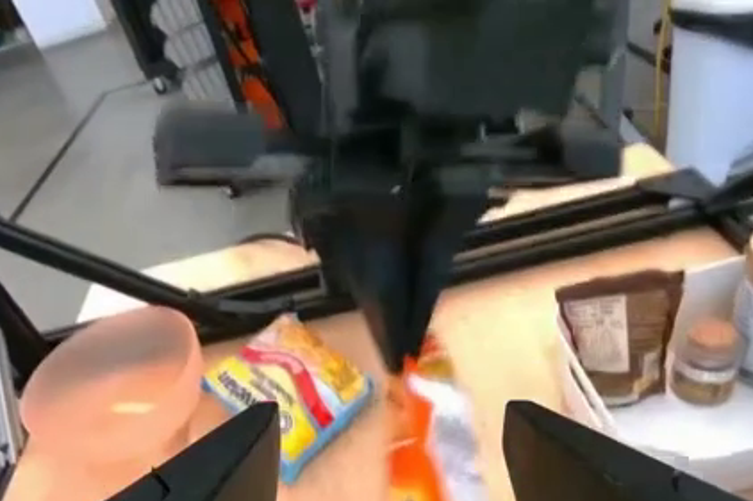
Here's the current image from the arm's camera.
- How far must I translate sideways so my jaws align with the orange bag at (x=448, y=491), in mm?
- right: 29mm
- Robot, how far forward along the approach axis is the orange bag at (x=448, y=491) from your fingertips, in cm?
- around 7.1cm
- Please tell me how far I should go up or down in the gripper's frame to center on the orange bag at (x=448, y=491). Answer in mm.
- down: 68mm
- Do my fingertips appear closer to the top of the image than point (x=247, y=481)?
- yes
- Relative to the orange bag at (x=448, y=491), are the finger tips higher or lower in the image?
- higher
